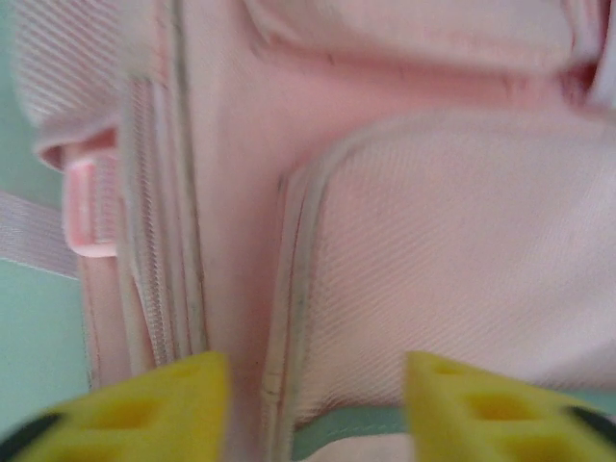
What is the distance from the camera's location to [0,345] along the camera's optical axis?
14.3 centimetres

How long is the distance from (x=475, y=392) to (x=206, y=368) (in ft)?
0.180

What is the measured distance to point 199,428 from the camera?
0.074 meters

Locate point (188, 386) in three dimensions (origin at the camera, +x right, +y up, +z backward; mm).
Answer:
(-23, -30, -73)

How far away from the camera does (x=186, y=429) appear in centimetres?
6.7

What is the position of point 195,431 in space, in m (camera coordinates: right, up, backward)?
(-0.021, -0.038, -0.072)

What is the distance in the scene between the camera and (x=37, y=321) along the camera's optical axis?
0.485 ft

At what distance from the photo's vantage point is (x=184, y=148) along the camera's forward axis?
9.9cm

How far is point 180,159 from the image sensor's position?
9.9 cm

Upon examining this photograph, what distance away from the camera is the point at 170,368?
0.268 ft

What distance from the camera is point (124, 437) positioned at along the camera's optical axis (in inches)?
2.30

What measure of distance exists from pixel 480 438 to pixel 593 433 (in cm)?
1.7

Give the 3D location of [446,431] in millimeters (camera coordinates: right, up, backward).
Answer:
(24, -36, -67)

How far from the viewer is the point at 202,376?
7.9 centimetres
